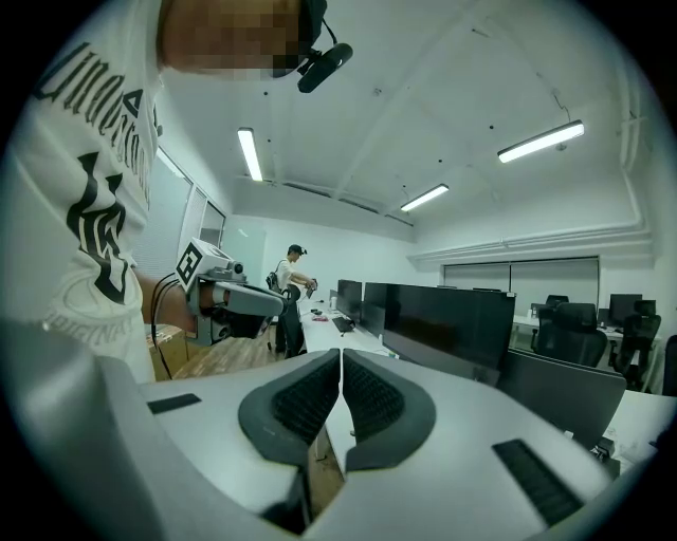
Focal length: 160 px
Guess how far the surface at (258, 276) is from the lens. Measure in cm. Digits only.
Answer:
333.1
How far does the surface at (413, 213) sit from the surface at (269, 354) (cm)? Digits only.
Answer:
500.7
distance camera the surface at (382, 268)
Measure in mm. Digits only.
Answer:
4331
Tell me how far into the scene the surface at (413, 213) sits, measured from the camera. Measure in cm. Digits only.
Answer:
444.8
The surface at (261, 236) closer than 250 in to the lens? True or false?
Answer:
true
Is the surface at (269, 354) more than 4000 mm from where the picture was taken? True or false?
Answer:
false
